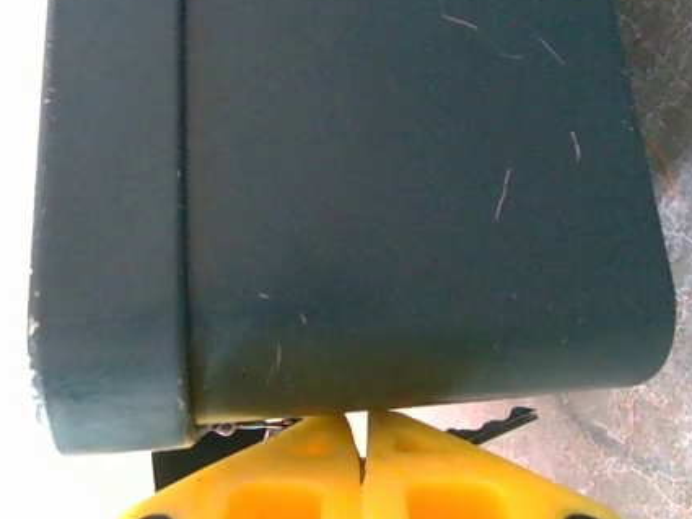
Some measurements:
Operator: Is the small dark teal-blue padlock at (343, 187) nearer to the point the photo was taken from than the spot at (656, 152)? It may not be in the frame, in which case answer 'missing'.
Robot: missing
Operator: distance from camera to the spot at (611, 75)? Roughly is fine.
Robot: About 9cm.
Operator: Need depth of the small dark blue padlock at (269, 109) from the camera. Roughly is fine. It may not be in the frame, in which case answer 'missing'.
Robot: missing
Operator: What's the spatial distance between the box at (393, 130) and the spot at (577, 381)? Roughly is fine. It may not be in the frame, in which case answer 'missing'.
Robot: About 4cm.
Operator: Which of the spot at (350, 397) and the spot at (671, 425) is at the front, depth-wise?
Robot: The spot at (350, 397).
